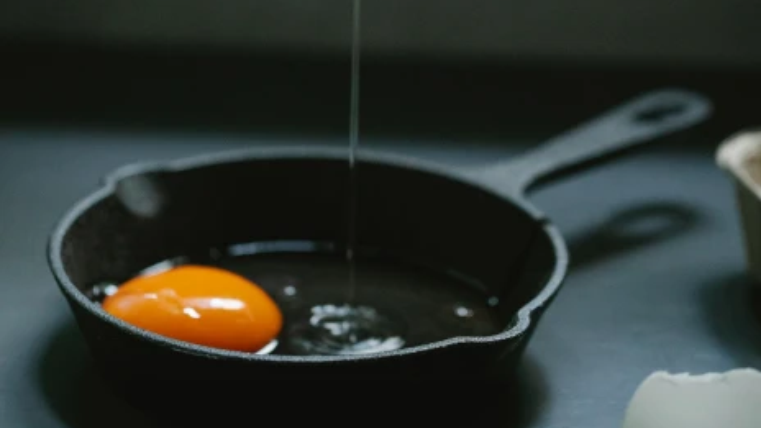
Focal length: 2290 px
the cast iron skillet depth from viewpoint = 29.2 inches
the stream of egg white depth value = 28.1 inches
